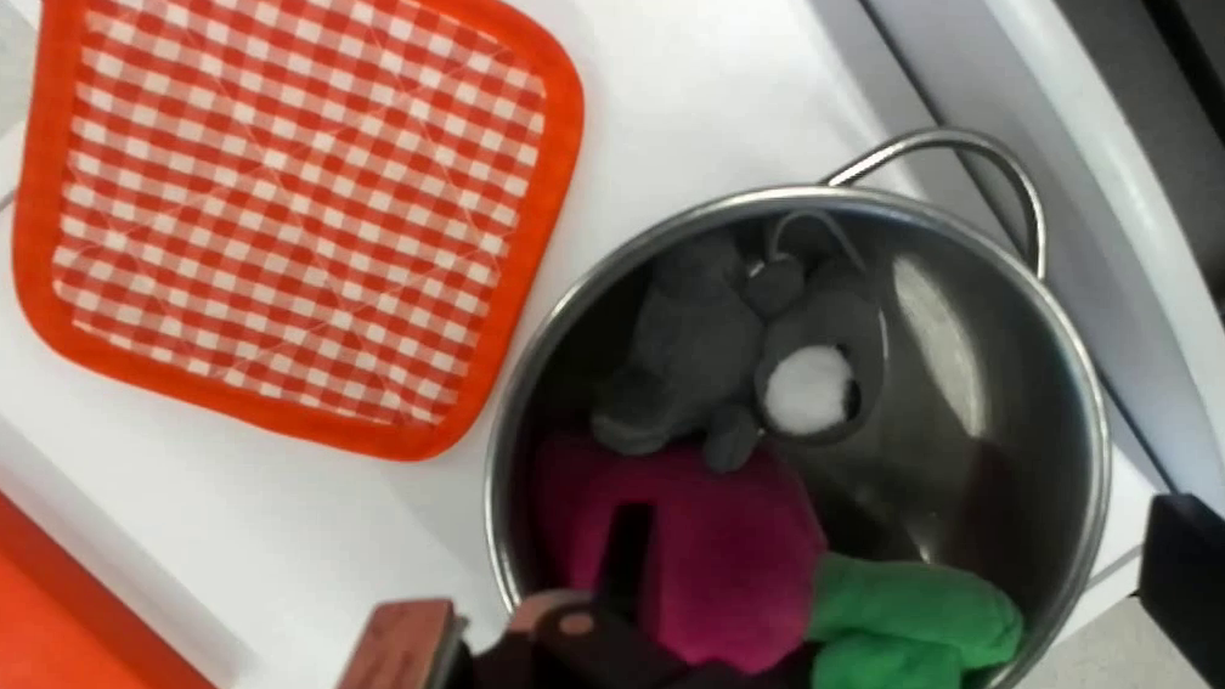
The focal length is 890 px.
### Tell me if the white muzzle would slide into a 10 millimetres opening without touching the sides.
[1] Yes
[2] No
[2]

### Tell me the distance between the camera and the checked potholder.
[1] 94 millimetres
[2] 205 millimetres
[3] 20 millimetres
[4] 43 millimetres
[2]

### Checking: how far is the white muzzle at column 806, row 389 from the grey animal at column 696, row 346?
[1] 12 millimetres
[2] 27 millimetres
[2]

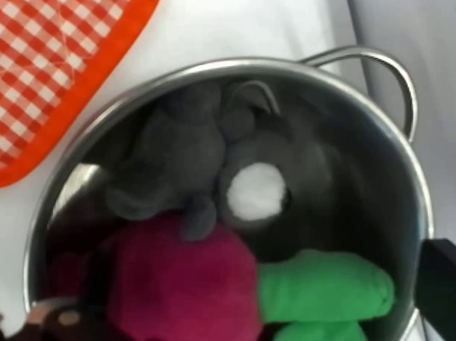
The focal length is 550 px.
### Tell me if the white snout would slide into a 41 millimetres opening without touching the sides.
[1] Yes
[2] No
[1]

### Tell me the distance between the camera and the white snout.
[1] 797 millimetres
[2] 1683 millimetres
[3] 378 millimetres
[4] 179 millimetres
[4]

